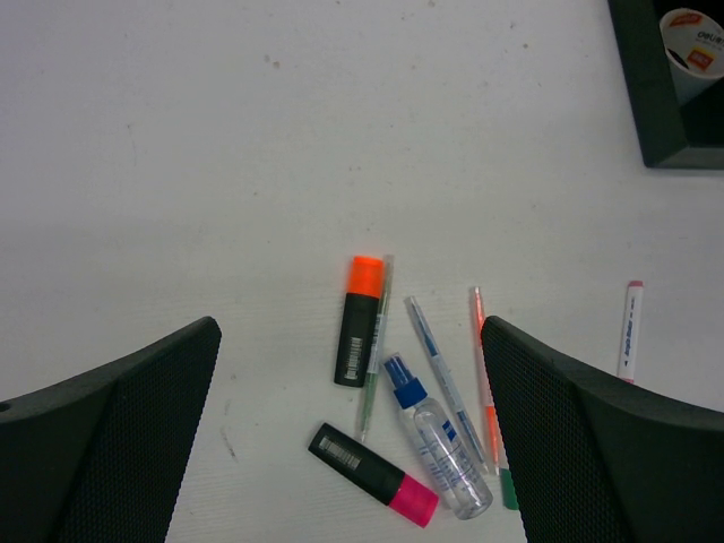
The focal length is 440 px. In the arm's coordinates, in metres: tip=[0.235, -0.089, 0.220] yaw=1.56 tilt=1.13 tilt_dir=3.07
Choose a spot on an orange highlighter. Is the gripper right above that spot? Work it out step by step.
Orange highlighter: at (359, 334)
Where the gripper would land: (321, 380)
Gap right in the image ~ 0.028 m
Gap up in the image ~ 0.034 m
Image right, in the arm's axes = (cos(yaw), sin(yaw)) = (cos(1.56), sin(1.56)) = (0.011, 1.000)
Image up, in the arm's axes = (-sin(yaw), cos(yaw)) = (-1.000, 0.011)
Move = gap right * image right + gap up * image up = 0.028 * (0.011, 1.000) + 0.034 * (-1.000, 0.011) = (-0.034, 0.028) m
New position = tip + move = (0.235, -0.089) + (-0.034, 0.028) = (0.201, -0.061) m
Distance to move = sqrt((-0.034)**2 + 0.028**2) = 0.044 m
Lined up (within 0.02 m)? 0.044 >= 0.02, so no
